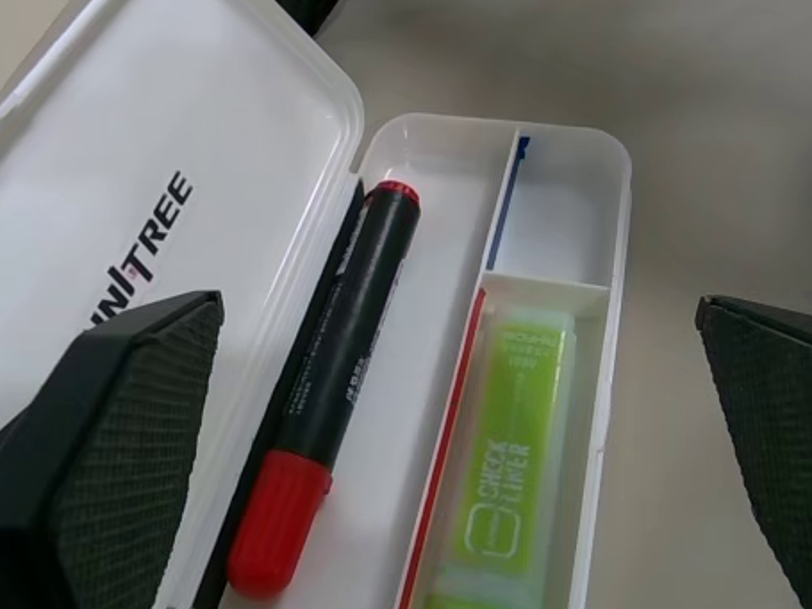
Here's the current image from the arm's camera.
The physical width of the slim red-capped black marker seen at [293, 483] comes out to 0.014 m.
